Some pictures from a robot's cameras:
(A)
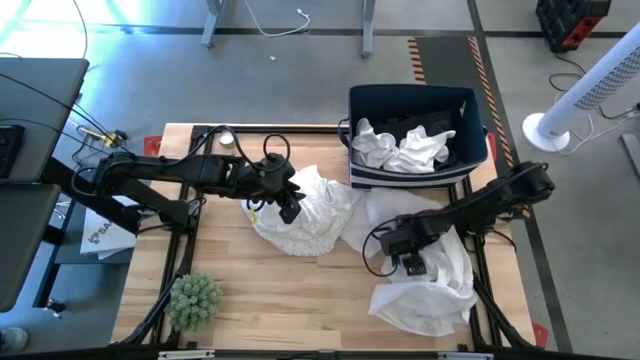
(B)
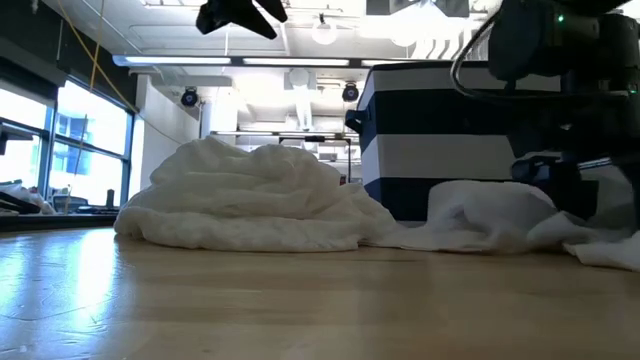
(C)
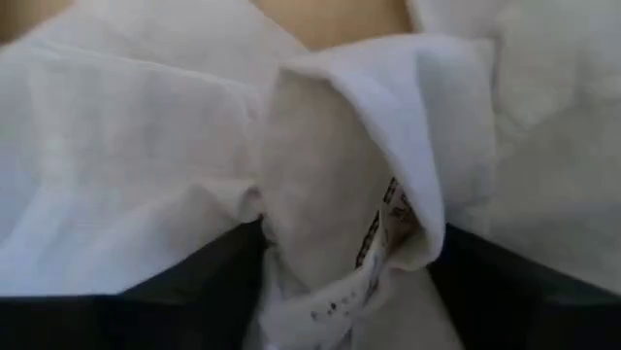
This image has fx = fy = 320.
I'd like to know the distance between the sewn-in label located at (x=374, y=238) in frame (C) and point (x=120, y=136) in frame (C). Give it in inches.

Looks like 3 in.

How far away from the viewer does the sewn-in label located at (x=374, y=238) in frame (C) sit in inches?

I'd say 3 in.

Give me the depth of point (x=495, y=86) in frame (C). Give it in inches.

Approximately 4 in.

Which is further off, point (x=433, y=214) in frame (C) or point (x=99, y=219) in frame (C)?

That would be point (x=99, y=219) in frame (C).

